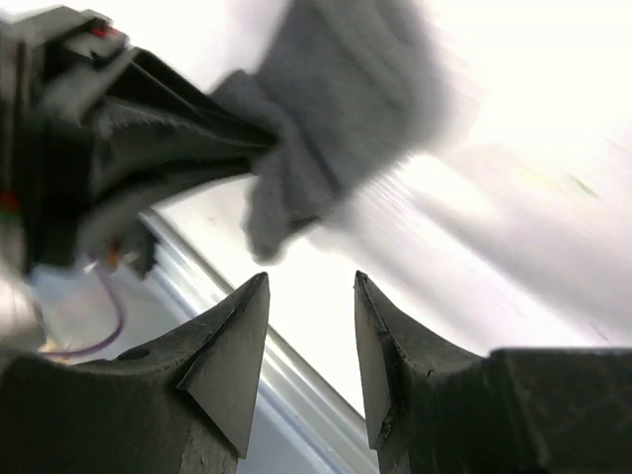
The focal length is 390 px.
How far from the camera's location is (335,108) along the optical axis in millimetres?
191

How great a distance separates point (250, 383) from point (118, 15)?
0.29m

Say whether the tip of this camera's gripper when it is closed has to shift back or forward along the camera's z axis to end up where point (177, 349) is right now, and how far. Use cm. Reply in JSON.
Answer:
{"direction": "back", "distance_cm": 7.1}

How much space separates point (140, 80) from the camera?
0.528ft

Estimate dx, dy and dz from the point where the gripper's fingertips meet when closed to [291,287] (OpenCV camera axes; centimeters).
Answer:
(-1.7, 1.9, 12.5)

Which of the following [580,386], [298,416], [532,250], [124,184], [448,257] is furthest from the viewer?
[298,416]

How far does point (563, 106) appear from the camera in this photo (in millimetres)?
138

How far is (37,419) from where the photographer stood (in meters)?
0.04

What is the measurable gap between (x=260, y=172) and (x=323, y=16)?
0.08 meters

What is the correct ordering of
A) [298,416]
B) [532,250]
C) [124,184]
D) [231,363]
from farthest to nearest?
[298,416] → [532,250] → [124,184] → [231,363]

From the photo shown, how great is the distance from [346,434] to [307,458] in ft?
0.25

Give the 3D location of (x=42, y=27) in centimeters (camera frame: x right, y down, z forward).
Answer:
(-8.8, -6.5, 12.0)

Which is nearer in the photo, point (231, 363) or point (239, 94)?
point (231, 363)

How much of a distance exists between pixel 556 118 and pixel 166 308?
39.3 cm

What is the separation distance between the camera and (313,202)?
20.3 cm

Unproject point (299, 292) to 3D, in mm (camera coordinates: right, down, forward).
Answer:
(-17, 40, 271)

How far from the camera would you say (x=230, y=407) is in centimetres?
9.3

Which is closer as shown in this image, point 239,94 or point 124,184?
point 124,184

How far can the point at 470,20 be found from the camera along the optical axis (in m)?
0.15

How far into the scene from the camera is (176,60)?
0.845ft

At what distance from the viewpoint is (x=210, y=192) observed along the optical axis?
0.29 m

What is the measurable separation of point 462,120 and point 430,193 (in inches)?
1.42

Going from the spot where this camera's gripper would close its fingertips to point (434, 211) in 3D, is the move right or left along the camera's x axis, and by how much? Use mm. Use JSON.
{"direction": "right", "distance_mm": 58}

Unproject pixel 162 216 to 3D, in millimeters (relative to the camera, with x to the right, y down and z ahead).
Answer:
(-146, -17, 350)

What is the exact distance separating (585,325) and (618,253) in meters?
0.04

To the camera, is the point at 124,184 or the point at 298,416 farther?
the point at 298,416

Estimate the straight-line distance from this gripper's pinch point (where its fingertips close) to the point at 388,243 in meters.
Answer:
0.07
